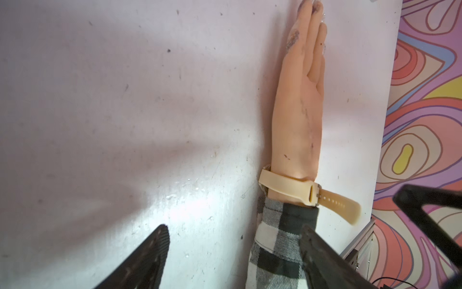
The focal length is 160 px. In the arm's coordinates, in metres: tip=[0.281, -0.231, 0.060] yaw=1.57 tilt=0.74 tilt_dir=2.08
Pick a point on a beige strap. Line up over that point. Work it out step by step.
Beige strap: pixel (305, 191)
Where the gripper would land: (196, 203)
Offset right in the image ≈ 0.087 m
Offset up in the image ≈ 0.002 m
Image right, in the arm's axes = (cos(yaw), sin(yaw)) = (cos(1.57), sin(1.57)) = (0.001, 1.000)
Image up, in the arm's axes = (-sin(yaw), cos(yaw)) = (-1.000, 0.001)
Move = offset right × image right + offset up × image up = 0.087 × (0.001, 1.000) + 0.002 × (-1.000, 0.001) = (-0.002, 0.087) m
Target = tip + move = (0.281, -0.231) + (-0.002, 0.087) = (0.279, -0.144) m
Distance to move = √((-0.002)² + 0.087²) = 0.087 m
Lined up already (within 0.02 m)? 0.087 ≥ 0.02, so no
